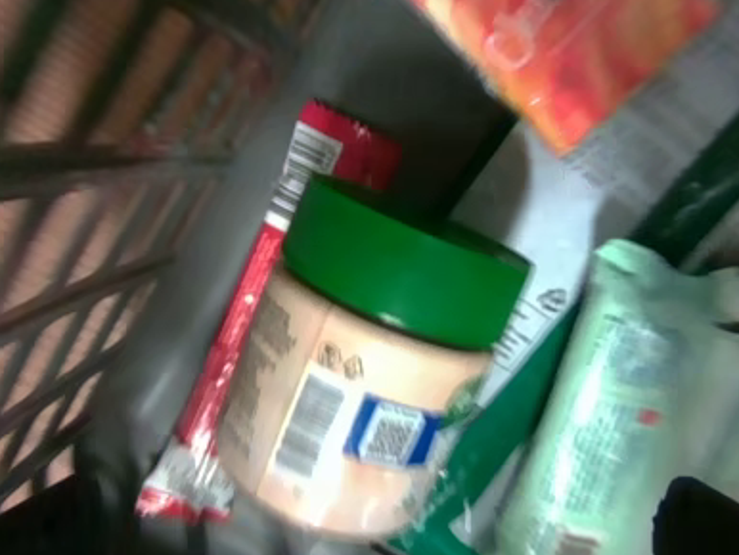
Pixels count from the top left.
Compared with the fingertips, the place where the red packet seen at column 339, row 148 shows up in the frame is higher.
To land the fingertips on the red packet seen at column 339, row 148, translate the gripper 11 millimetres left, 26 millimetres up and 123 millimetres forward.
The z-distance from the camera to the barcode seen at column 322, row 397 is 149 millimetres.
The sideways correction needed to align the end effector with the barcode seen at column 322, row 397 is 12 millimetres left.
